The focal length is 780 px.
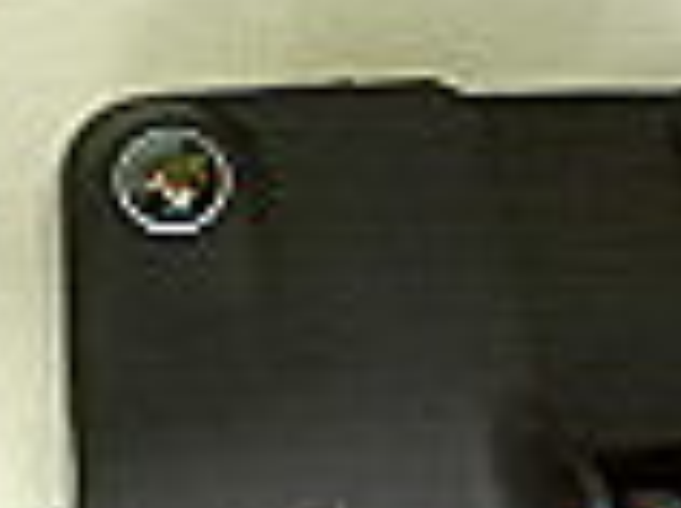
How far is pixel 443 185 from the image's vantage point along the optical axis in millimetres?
429

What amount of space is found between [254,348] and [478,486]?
0.129 metres

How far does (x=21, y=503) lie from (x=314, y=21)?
0.477 metres

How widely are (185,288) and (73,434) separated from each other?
81 millimetres

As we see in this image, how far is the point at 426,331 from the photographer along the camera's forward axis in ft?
1.334

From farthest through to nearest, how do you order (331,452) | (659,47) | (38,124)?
(659,47), (38,124), (331,452)

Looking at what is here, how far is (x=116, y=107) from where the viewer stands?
41.2 cm

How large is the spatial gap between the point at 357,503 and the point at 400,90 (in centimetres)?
22.1

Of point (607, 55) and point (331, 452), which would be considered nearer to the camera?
point (331, 452)

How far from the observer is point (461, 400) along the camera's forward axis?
397 millimetres

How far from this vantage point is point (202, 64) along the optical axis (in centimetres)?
72.6

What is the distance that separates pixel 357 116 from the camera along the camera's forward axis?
43.3cm

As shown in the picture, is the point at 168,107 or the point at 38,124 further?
the point at 38,124

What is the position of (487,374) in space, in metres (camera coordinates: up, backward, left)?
(-0.062, -0.401, -0.076)

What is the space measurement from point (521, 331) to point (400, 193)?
99mm

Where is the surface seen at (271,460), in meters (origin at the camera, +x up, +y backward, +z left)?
(-0.098, -0.387, 0.031)

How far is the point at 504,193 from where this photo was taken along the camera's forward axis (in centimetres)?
47.2

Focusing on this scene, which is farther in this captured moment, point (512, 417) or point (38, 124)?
point (38, 124)

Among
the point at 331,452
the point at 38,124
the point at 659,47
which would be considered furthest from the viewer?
the point at 659,47

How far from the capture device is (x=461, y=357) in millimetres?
403

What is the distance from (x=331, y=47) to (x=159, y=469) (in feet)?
1.585

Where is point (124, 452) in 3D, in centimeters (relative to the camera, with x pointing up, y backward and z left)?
(-9.0, -38.2, 9.6)

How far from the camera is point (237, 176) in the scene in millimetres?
415
